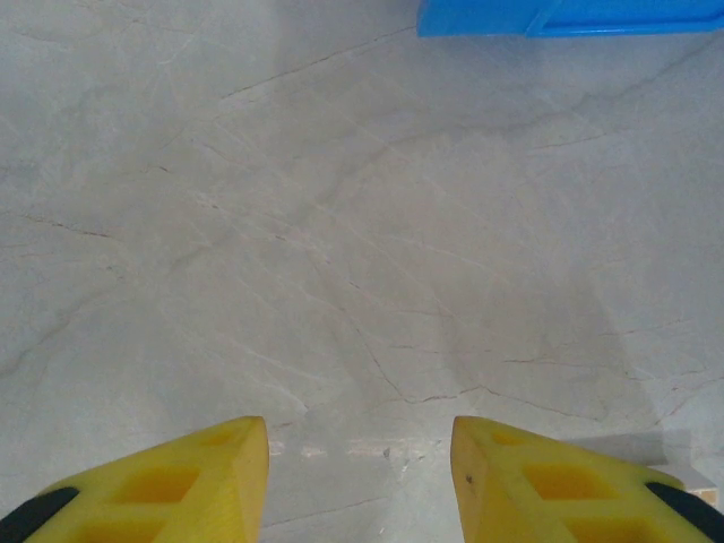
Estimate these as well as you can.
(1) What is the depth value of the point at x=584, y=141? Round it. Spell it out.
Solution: nineteen centimetres
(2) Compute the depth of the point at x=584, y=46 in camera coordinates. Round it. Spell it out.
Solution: nineteen centimetres
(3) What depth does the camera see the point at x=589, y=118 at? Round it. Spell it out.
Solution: nineteen centimetres
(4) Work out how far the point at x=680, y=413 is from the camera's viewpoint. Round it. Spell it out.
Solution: twenty-one centimetres
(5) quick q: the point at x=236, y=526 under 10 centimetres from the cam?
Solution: yes
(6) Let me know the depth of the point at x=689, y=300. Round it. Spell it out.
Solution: twenty centimetres
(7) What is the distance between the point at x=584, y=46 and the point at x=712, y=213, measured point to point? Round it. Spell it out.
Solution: nine centimetres
